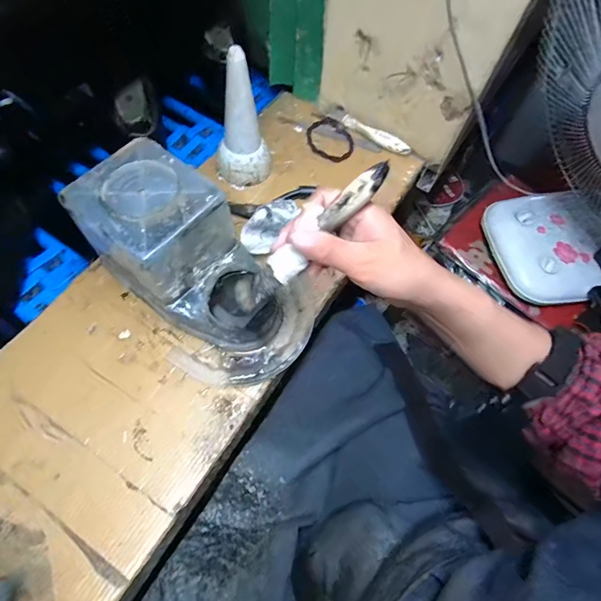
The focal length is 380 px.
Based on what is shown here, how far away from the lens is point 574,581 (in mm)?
218

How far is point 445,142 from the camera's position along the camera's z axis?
0.49 m

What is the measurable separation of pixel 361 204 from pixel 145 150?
0.21m

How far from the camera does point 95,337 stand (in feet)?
1.27

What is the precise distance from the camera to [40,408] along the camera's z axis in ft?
1.17

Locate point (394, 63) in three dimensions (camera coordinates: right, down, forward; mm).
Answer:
(111, -278, 451)

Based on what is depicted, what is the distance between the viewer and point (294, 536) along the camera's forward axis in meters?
0.42

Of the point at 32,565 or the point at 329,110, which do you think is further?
the point at 329,110

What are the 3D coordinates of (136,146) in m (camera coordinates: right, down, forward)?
(-0.152, -0.143, 0.356)

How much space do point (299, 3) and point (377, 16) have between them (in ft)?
0.32

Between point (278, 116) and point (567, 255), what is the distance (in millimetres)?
508

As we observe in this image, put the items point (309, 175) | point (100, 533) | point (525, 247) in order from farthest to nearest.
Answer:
point (525, 247) → point (309, 175) → point (100, 533)

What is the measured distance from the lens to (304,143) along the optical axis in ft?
1.70

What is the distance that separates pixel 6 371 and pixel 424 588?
42.6 cm

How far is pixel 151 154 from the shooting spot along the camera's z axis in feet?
1.14

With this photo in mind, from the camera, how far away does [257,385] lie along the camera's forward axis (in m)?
0.37

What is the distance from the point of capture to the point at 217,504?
0.45 m

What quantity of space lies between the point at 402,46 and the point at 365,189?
0.910ft

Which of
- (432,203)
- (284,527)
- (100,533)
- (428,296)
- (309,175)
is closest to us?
(428,296)

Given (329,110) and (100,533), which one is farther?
(329,110)

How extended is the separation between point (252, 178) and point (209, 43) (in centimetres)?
21.8

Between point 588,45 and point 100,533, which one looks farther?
point 588,45

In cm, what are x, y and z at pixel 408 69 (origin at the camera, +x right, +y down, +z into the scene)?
(12.5, -26.9, 44.6)
